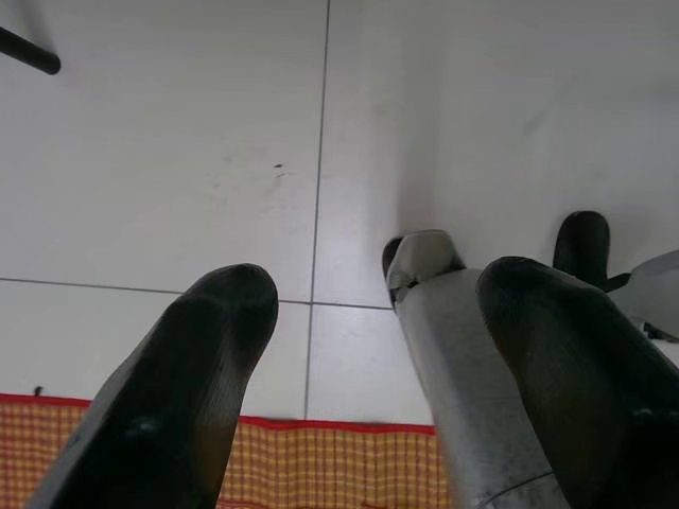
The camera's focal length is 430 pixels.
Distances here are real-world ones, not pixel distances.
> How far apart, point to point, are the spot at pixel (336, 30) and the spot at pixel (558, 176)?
379 mm.
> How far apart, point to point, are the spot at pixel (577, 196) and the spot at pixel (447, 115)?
221 mm.
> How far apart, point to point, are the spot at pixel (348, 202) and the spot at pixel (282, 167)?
110 mm.
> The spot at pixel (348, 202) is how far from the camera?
638 mm.
